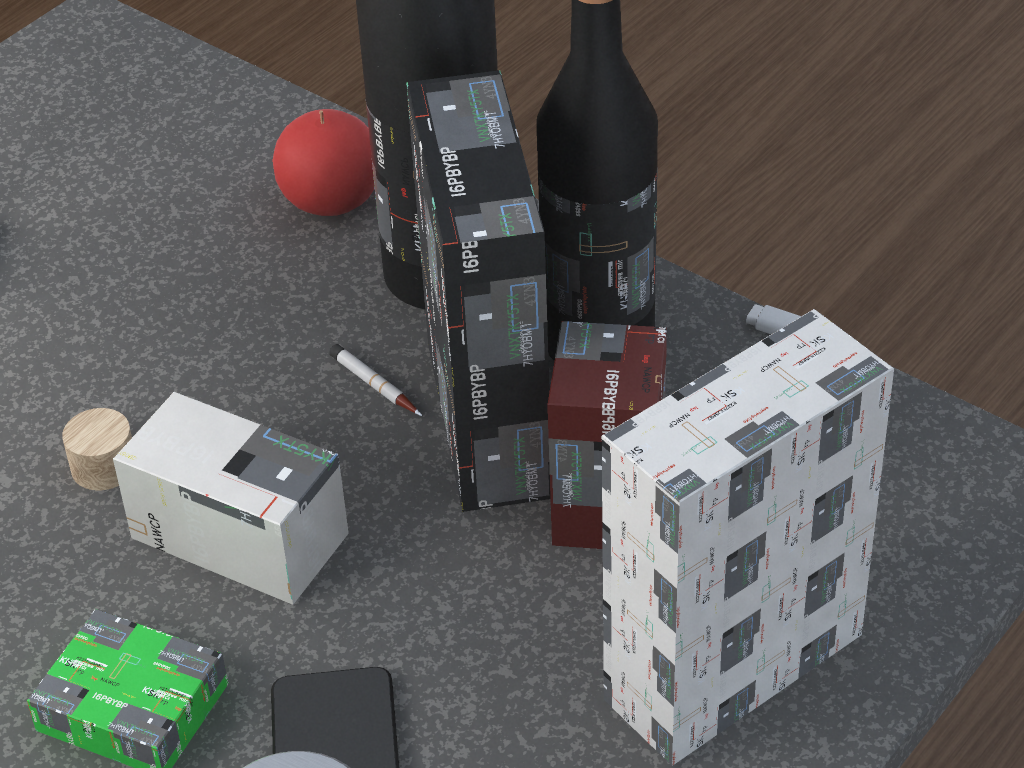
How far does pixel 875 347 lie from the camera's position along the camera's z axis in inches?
101.58

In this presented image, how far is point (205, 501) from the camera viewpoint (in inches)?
51.70

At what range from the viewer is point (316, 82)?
298.8cm

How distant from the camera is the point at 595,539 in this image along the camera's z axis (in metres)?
1.36

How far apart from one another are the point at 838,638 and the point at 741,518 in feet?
0.61

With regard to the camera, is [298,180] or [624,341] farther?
[298,180]

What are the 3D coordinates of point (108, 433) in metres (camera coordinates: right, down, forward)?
(-0.259, 0.032, 1.407)

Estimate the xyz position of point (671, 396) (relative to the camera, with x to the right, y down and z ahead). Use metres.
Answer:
(0.083, 0.007, 1.144)

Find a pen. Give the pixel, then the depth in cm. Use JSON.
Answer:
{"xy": [371, 378], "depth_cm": 146.9}

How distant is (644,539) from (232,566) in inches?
12.49

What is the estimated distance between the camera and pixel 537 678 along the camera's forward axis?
129.5 cm

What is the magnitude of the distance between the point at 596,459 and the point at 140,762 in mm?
318

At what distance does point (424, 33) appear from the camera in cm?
136.3

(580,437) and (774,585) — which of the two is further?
(580,437)

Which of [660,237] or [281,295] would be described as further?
[660,237]

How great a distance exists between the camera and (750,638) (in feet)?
4.00

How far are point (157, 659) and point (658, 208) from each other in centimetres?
159.5

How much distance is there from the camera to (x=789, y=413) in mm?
1132
